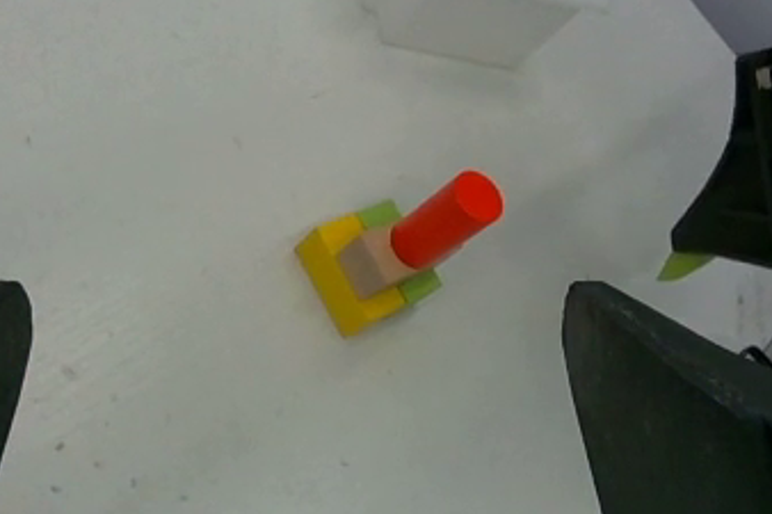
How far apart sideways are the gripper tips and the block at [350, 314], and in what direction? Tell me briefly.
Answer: Roughly 1.6 cm right for the block at [350, 314].
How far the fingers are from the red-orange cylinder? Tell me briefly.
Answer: 21.8 cm in a straight line.
